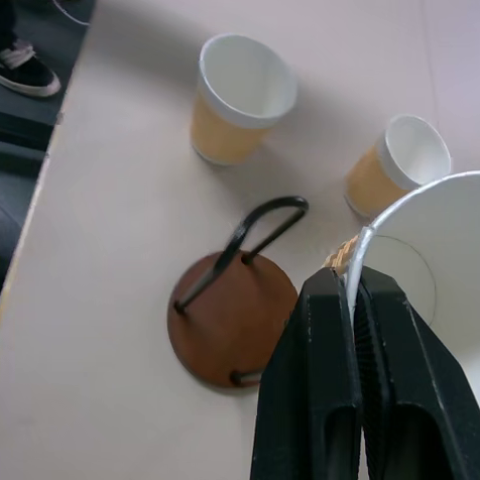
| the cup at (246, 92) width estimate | 0.069 meters |
